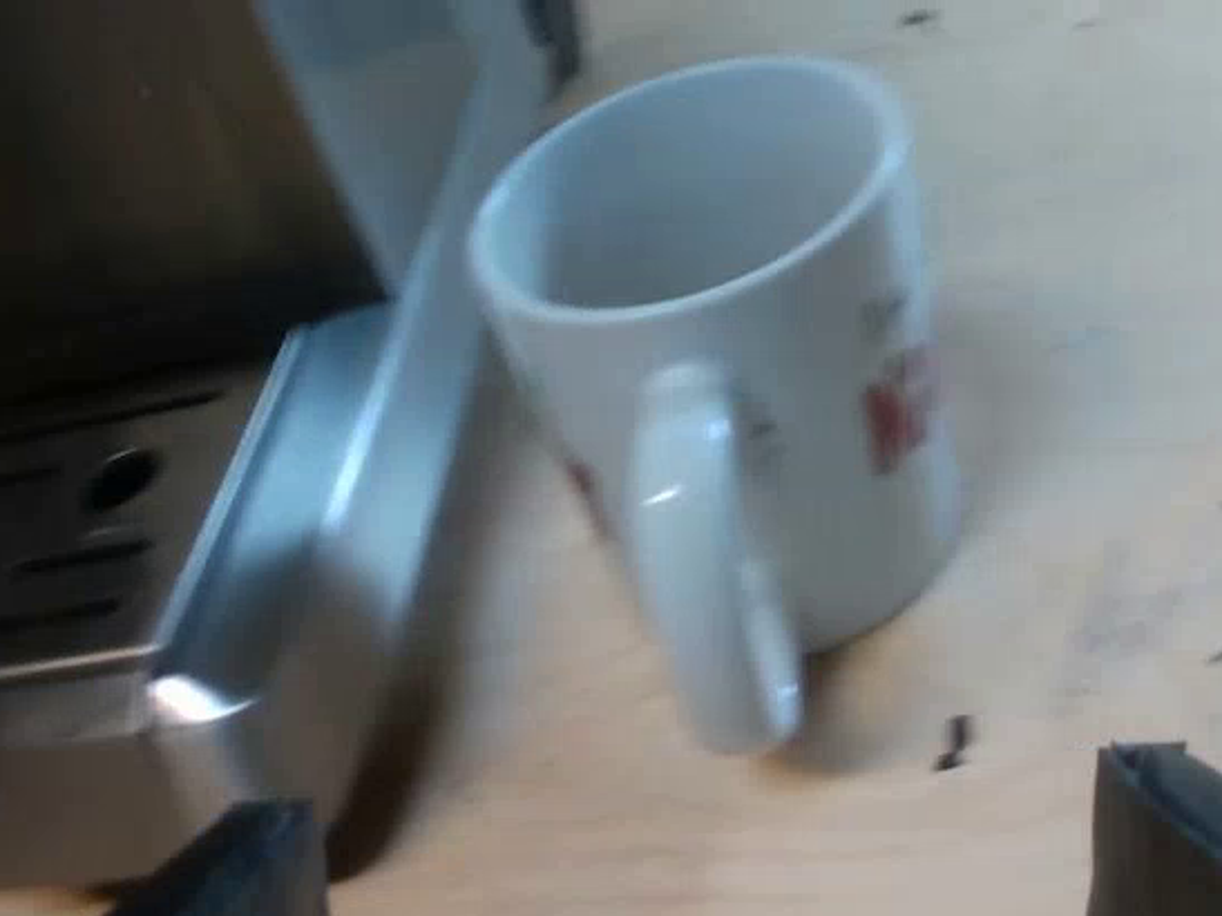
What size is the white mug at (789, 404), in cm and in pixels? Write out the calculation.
Actual size ≈ 12.1 cm
Opposite edges: (632, 90), (892, 611)
Apparent size = √((892 − 632)² + (611 − 90)²) = 582 px
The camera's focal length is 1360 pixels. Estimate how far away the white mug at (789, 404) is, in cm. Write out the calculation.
Distance from the camera = focal length × actual size / apparent size = 1360 × 12.1 / 582 = 28.3 cm
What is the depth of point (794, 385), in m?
0.242
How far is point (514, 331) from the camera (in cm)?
24.9
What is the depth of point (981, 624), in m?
0.286
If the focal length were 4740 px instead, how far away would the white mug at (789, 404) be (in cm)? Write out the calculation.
Distance from the camera = focal length × actual size / apparent size = 4740 × 12.1 / 582 = 98.5 cm
